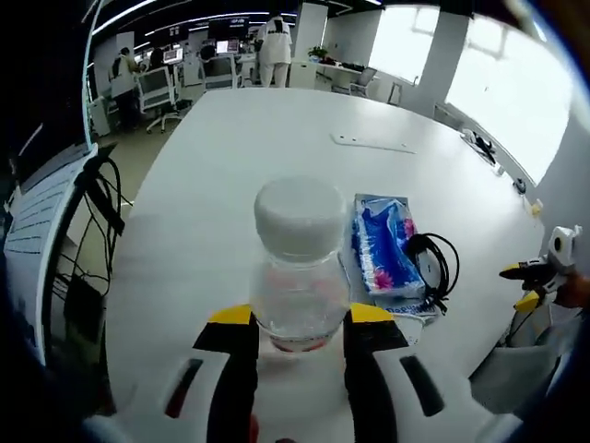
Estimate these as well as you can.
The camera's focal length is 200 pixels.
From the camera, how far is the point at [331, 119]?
Around 576 millimeters.
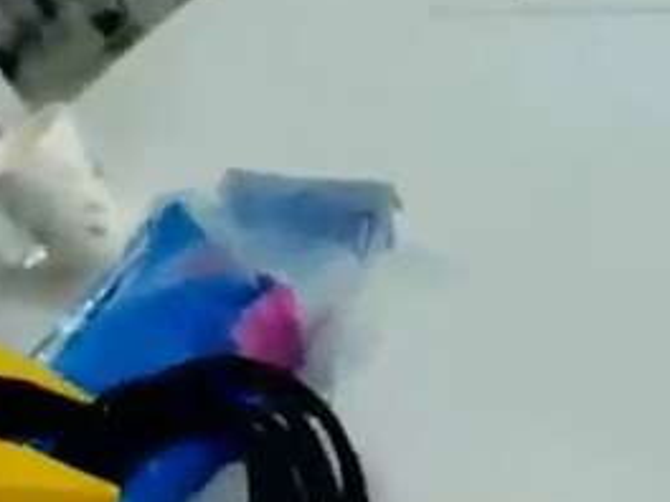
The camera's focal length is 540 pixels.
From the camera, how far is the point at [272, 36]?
Around 441 millimeters.
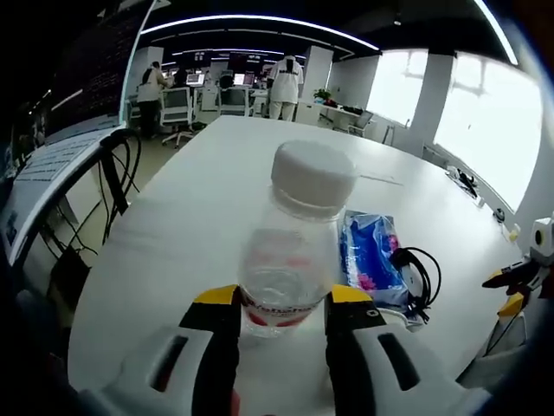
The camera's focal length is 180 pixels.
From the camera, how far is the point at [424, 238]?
Around 320 millimeters.
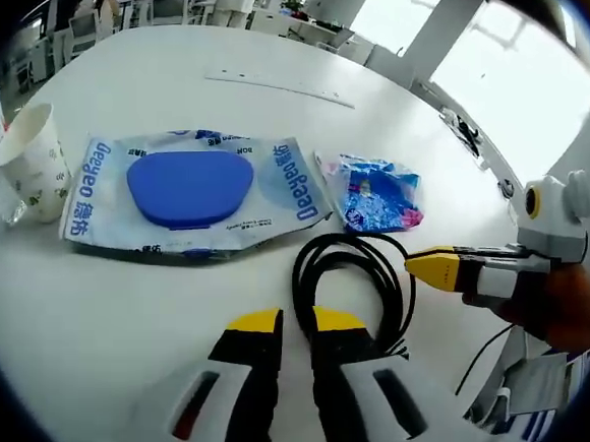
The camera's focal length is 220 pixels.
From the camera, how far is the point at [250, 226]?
Around 153 millimeters.
